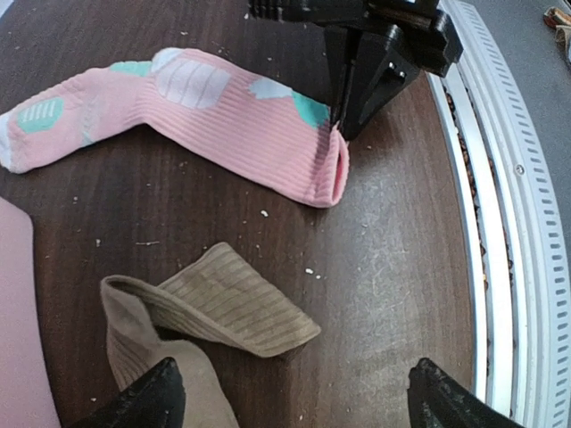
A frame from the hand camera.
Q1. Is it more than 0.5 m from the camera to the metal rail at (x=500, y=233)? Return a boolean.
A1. false

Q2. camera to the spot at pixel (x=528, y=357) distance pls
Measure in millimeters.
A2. About 185 mm.

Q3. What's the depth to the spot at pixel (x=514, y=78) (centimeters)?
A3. I'd say 27 cm.

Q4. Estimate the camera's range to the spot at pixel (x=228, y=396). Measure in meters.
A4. Depth: 0.17 m.

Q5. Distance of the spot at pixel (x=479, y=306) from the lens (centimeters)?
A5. Roughly 20 cm from the viewpoint.

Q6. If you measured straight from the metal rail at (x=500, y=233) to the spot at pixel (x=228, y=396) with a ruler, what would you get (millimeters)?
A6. It's about 248 mm.

